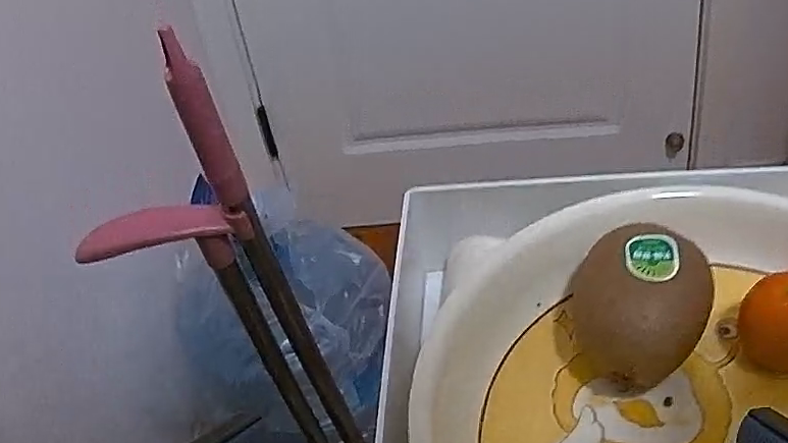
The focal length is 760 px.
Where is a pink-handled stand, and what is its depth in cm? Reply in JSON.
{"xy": [209, 171], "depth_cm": 41.1}
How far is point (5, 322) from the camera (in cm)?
64.9
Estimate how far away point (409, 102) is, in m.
1.308
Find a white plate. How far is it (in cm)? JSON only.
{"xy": [459, 355], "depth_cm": 25.7}
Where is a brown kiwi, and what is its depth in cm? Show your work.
Position in the image: (643, 305)
Edge pixels: (598, 378), (675, 233)
Span in the image = sqrt((675 - 598)^2 + (378 - 233)^2) = 164 px
Physical span ≈ 5.9 cm
Depth = focal length * physical span / span in the image = 760 * 5.9 / 164 = 27.3 cm
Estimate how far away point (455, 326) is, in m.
0.258
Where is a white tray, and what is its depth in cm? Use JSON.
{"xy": [385, 406], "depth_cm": 22.9}
